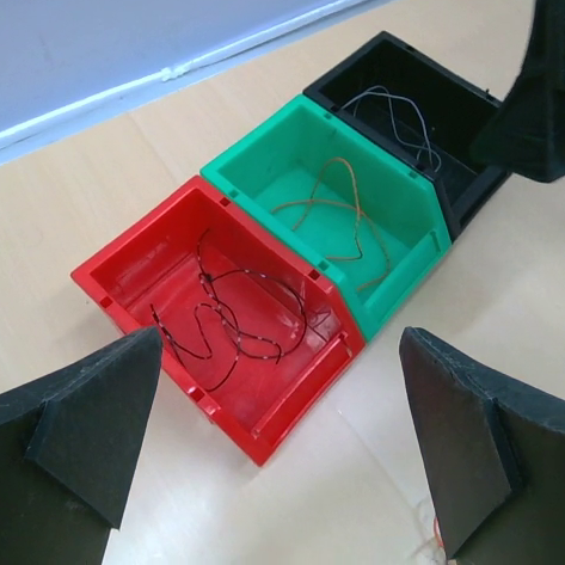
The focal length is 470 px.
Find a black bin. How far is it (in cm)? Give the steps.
Position in the image: (455, 108)
Endpoints: (355, 52), (495, 189)
Size in the image = sqrt((495 - 355)^2 + (189 - 52)^2) = 196 px
True size ≈ 18.0 cm
Depth = focal length * true size / size in the image = 470 * 18.0 / 196 = 43.2 cm
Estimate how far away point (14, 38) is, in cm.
40.1
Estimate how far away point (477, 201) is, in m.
0.420
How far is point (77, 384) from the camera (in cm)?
9.7
